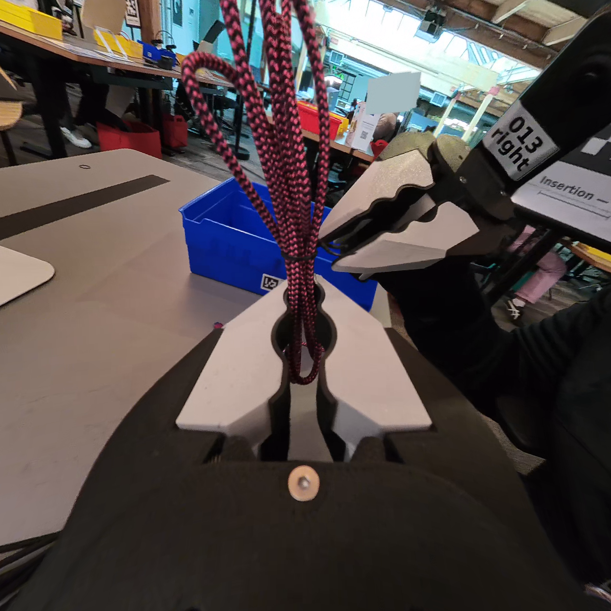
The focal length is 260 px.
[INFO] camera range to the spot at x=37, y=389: 0.228 meters
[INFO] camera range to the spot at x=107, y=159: 0.624 meters
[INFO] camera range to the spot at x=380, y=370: 0.078 meters
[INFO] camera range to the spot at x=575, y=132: 0.140 meters
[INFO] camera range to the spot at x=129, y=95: 2.557 meters
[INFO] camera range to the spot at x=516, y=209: 0.470 meters
